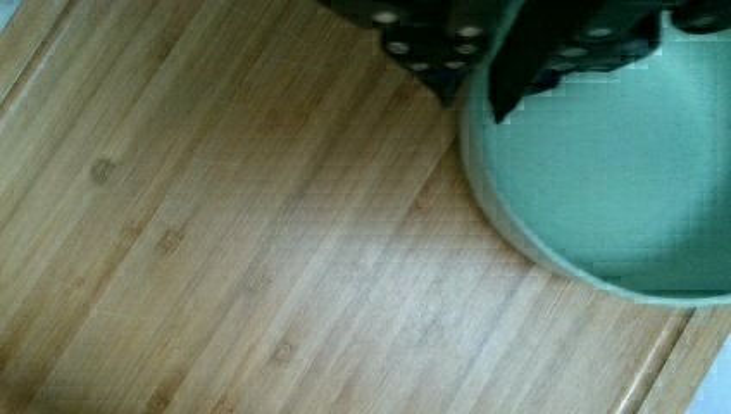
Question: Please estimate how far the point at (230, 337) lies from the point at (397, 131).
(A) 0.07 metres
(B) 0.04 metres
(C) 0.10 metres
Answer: C

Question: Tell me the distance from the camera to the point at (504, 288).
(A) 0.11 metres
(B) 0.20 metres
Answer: B

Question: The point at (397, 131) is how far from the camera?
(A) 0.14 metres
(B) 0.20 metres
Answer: B

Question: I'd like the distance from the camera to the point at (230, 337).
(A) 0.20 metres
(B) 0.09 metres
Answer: A

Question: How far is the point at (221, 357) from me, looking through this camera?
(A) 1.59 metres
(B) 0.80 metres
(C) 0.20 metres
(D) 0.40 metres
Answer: C

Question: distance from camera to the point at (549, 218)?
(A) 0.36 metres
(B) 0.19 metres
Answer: B

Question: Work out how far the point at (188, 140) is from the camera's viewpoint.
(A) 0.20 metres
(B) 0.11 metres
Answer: A

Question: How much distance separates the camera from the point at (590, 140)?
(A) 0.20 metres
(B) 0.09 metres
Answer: A

